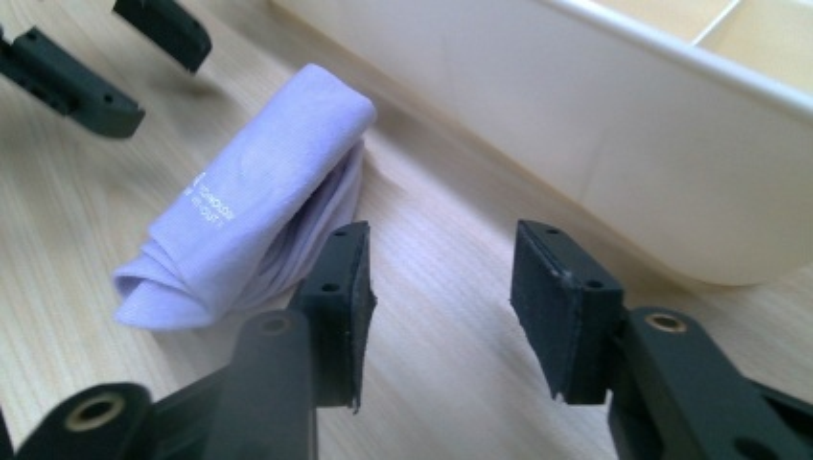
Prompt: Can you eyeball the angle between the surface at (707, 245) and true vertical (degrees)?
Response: 3°

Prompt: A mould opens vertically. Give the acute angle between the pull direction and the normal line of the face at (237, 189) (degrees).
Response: 4°

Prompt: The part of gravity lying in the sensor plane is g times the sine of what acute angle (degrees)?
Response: 28°

